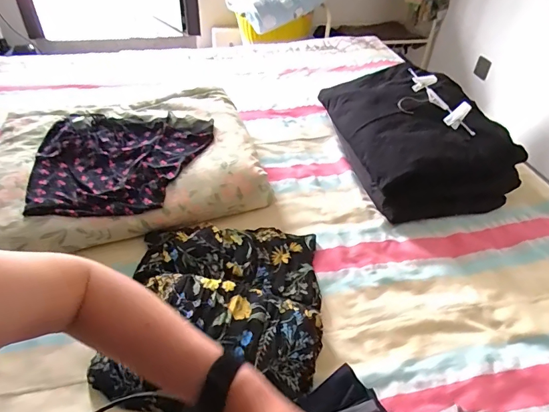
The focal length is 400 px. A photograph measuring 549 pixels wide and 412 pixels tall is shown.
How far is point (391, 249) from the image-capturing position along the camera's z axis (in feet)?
2.558

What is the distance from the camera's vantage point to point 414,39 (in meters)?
2.375

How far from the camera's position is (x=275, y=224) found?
83.2cm

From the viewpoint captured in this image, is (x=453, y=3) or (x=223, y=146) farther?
(x=453, y=3)

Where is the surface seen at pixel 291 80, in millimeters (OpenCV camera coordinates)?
(60, -432, 1366)

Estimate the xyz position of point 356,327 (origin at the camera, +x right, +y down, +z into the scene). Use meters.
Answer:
(0.135, 0.199, 0.648)

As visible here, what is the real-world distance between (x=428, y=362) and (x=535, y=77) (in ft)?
5.005

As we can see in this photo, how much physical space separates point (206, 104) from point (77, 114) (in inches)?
12.74

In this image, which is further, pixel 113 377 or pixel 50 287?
pixel 113 377

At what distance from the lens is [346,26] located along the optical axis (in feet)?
7.438

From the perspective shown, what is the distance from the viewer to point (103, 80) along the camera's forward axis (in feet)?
4.707

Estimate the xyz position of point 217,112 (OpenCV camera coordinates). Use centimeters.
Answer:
(-14.7, -24.3, 102.4)

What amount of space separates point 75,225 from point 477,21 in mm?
2093

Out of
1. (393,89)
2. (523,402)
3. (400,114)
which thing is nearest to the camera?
(523,402)

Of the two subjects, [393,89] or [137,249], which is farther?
[393,89]

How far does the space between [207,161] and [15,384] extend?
506 millimetres

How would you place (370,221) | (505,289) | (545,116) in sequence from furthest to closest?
1. (545,116)
2. (370,221)
3. (505,289)

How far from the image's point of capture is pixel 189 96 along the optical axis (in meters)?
1.078

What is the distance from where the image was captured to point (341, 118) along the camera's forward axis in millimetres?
1027

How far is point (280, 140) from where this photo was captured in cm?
108.5

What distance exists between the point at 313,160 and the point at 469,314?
50.6 centimetres

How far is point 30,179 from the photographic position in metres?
0.786

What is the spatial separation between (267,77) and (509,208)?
834 millimetres
